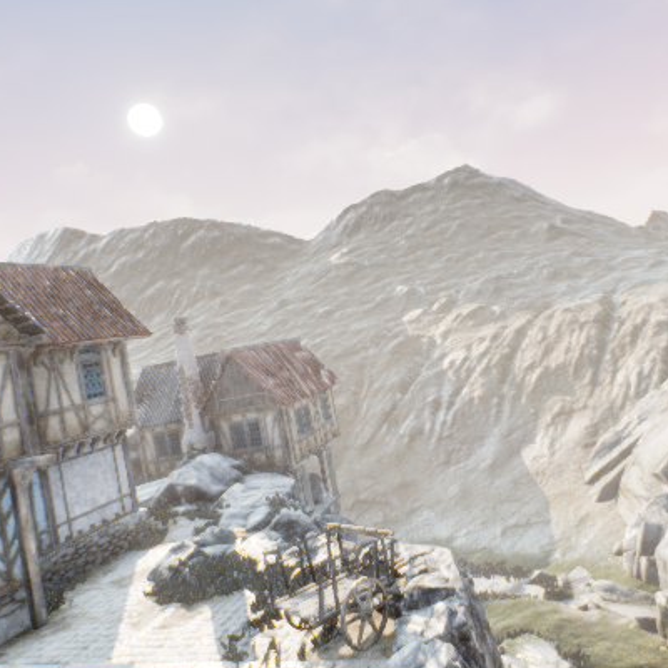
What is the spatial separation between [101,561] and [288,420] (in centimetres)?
1028

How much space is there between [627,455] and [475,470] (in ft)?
39.3

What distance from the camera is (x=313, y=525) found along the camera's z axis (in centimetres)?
1779

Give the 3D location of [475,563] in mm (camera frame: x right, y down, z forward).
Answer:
(8824, 14109, 32821)

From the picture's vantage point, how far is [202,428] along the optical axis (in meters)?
27.2

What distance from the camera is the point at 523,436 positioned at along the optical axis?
147 feet

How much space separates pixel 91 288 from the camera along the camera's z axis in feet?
67.0

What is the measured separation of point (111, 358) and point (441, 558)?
1284 centimetres

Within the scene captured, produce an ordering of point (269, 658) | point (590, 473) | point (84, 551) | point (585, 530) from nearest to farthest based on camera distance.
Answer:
point (269, 658) < point (84, 551) < point (585, 530) < point (590, 473)

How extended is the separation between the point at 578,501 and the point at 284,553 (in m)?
27.4

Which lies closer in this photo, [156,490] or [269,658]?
[269,658]

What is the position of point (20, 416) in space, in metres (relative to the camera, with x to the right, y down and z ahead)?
(-8.01, 2.12, 14.77)

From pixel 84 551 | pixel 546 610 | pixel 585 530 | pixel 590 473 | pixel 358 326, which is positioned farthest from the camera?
pixel 358 326

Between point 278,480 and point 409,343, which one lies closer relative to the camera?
point 278,480

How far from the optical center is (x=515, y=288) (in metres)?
76.1

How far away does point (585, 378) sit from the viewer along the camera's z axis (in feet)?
155

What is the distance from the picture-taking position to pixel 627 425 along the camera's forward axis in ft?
125

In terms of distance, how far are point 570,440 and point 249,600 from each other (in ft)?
116

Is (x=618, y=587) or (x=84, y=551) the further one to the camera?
(x=618, y=587)

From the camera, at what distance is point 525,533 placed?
3403cm

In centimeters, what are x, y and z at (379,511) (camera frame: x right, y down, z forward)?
(377, 1375, 4185)

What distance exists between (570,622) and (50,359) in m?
23.1

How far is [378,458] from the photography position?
49.0 meters
